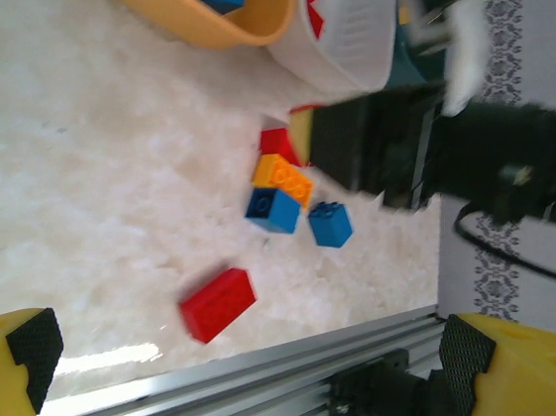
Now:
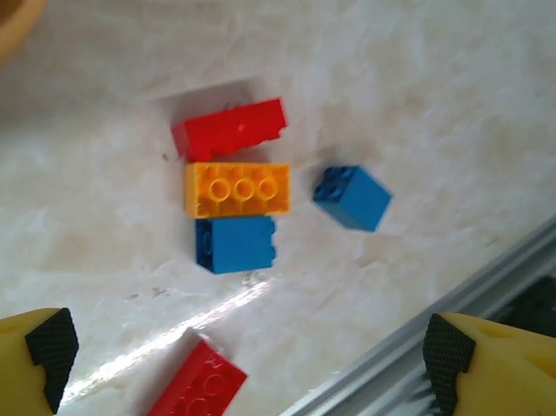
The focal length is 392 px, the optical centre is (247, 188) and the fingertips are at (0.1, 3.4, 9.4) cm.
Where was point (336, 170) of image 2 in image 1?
[327, 204]
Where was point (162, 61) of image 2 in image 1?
[270, 95]
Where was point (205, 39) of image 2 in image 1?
[290, 96]
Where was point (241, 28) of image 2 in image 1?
[306, 101]
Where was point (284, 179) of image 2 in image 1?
[308, 190]
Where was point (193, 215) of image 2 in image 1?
[259, 184]
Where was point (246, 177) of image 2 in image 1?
[292, 178]
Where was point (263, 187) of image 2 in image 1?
[298, 188]
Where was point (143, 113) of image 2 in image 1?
[252, 115]
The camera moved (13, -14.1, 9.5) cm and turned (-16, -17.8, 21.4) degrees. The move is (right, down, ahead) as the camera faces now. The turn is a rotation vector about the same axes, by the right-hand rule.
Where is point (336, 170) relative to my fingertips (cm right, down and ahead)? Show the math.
In image 1: (327, 204)
Lens distortion: small
Without the rotation = (327, 204) rotated by (16, 17.8, -21.4) degrees = (450, 28)
Shift in y = 28 - 170 = -142 px
Pixels from centre = 28 - 188 = -160 px
Depth = (focal length * move down - pixels from centre * move ahead) / shift = (392 * (-14.1) - (-160) * 9.5) / (-142) = (-5527.2 - (-1520)) / (-142) = -4007.2 / (-142) = 28.2 cm
Right of the camera = (x - centre x) * depth / focal length = (336 - 247) * 28.2 / 392 = 6.4 cm
Down from the camera = (y - centre y) * depth / focal length = (170 - 188) * 28.2 / 392 = -1.3 cm
Offset = (right, down, depth) - fingertips = (6.4, -1.3, 28.2) - (0.1, 3.4, 9.4) = (6.3, -4.7, 18.8) cm
Between the fingers? no
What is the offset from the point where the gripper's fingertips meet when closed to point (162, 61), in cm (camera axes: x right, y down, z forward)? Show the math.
In image 1: (270, 95)
Lens distortion: small
Without the rotation = (270, 95) rotated by (16, 17.8, -21.4) degrees = (341, -68)
Shift in x = 341 - 162 = 179 px
Pixels from centre = 341 - 247 = 94 px
Depth = (focal length * move right - pixels from centre * move ahead) / shift = (392 * 13 - 94 * 9.5) / 179 = (5096 - 893) / 179 = 4203 / 179 = 23.5 cm
Right of the camera = (x - centre x) * depth / focal length = (162 - 247) * 23.5 / 392 = -5.1 cm
Down from the camera = (y - centre y) * depth / focal length = (61 - 188) * 23.5 / 392 = -7.6 cm
Offset = (right, down, depth) - fingertips = (-5.1, -7.6, 23.5) - (0.1, 3.4, 9.4) = (-5.2, -11.0, 14.1) cm
Between the fingers? no
